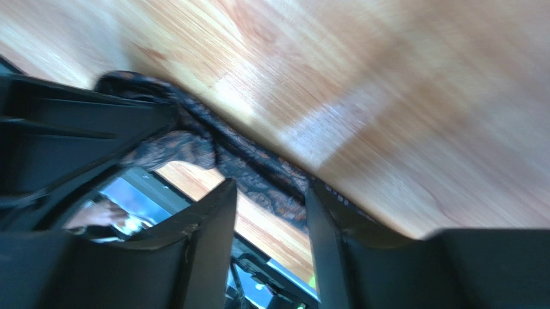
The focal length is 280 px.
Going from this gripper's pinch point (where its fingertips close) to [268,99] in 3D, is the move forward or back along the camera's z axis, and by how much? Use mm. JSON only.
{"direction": "back", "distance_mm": 26}

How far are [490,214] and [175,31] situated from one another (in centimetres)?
14.9

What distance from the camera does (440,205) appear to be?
0.114m

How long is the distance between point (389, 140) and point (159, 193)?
0.353 metres

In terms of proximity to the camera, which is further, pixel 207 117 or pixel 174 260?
pixel 207 117

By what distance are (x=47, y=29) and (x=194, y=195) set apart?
7.63 inches

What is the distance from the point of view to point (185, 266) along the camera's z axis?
0.069 meters

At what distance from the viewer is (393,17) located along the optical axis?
0.072m

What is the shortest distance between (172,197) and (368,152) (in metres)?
0.309

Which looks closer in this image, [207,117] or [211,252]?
[211,252]

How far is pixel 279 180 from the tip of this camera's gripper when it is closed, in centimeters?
1.7

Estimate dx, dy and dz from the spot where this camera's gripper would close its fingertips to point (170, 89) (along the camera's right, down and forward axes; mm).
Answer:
(-56, -53, 4)

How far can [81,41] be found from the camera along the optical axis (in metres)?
0.180

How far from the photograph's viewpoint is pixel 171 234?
0.076 m

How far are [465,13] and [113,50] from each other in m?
0.176

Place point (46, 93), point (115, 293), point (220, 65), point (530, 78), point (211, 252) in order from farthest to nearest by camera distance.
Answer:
1. point (46, 93)
2. point (220, 65)
3. point (211, 252)
4. point (530, 78)
5. point (115, 293)

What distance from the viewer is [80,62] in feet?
0.679

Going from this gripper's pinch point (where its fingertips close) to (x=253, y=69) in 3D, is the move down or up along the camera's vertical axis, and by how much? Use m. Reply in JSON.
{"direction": "up", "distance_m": 0.052}

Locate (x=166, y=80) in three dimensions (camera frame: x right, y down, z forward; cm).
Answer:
(-6.0, -4.2, 15.8)

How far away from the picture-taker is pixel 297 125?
126mm

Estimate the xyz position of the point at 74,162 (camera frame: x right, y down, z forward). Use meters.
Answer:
(-0.102, 0.005, 0.142)

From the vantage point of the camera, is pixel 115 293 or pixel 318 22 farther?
pixel 318 22

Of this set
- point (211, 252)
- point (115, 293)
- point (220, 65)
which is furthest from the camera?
point (220, 65)

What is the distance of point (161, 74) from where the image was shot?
156mm

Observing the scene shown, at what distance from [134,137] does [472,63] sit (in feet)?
0.500

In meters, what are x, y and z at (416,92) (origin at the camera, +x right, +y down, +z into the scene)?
(0.044, -0.019, 0.084)

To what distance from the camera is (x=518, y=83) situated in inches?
2.69
